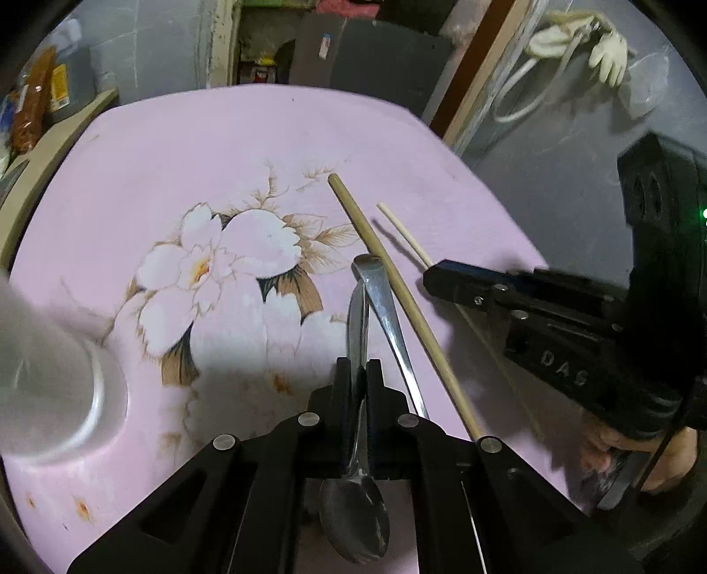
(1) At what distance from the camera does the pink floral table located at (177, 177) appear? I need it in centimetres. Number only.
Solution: 15.6
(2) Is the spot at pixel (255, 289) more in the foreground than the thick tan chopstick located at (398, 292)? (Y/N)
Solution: Y.
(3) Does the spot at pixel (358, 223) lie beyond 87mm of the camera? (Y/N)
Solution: Y.
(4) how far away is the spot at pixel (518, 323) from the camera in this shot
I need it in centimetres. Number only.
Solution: 9.1
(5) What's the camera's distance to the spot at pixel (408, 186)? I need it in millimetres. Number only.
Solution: 214
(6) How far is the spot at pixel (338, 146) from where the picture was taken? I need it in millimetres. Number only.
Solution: 219
